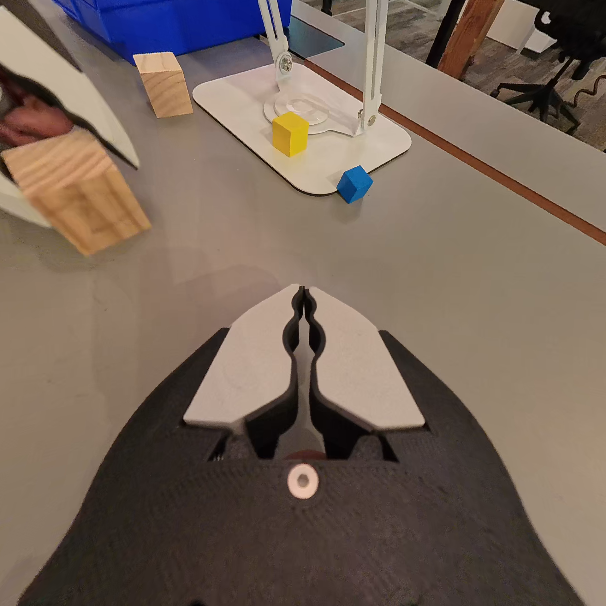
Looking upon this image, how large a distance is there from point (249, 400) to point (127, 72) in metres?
0.435

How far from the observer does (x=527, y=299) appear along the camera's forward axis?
0.680 feet

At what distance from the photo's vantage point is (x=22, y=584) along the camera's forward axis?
0.111 metres

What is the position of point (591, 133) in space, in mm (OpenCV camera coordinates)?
(2220, -1306, 1958)

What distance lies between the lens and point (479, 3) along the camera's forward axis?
1.689 meters

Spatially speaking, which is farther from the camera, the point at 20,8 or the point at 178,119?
the point at 178,119

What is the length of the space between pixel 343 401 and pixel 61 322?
0.632ft

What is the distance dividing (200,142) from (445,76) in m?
0.384

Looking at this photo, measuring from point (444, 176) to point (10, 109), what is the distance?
1.215 ft

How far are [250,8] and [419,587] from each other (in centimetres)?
56.0

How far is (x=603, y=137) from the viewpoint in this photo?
6.383ft

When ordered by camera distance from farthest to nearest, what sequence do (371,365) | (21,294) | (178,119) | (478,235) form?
(178,119), (478,235), (21,294), (371,365)

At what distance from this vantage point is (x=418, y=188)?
25.9cm

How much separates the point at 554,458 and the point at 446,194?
9.01 inches

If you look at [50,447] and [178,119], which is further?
[178,119]

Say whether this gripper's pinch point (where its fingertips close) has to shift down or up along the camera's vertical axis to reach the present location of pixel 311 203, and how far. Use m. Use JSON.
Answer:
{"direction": "up", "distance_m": 0.084}

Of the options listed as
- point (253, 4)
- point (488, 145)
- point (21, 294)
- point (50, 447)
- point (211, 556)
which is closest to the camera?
point (211, 556)

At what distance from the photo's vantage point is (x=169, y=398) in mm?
70

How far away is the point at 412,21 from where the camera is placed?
106.36 inches

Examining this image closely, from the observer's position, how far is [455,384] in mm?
170

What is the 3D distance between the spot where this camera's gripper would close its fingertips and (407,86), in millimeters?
392

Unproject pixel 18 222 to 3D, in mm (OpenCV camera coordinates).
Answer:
(-219, -61, 195)

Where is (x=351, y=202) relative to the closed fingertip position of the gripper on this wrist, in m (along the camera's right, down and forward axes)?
(0.046, -0.087, 0.094)

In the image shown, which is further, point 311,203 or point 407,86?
point 407,86

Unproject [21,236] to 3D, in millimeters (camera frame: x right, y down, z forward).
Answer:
(-211, -50, 191)

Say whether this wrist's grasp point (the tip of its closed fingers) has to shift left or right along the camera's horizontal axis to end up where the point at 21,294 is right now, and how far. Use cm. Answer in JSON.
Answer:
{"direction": "left", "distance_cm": 18.9}

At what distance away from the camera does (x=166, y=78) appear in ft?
0.812
